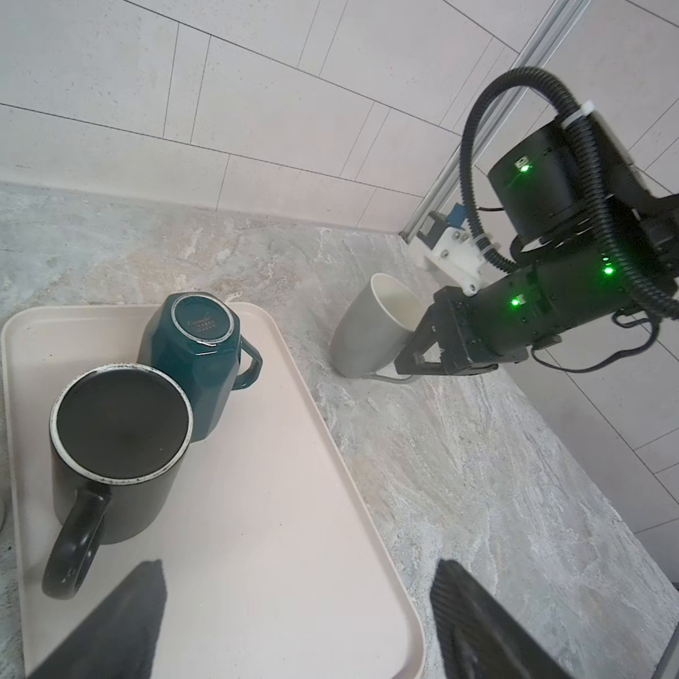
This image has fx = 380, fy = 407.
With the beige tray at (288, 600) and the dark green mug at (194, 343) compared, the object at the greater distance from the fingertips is the beige tray.
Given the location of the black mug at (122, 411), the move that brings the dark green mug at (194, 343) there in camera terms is 3.3cm left, 4.0cm down and 3.4cm back.
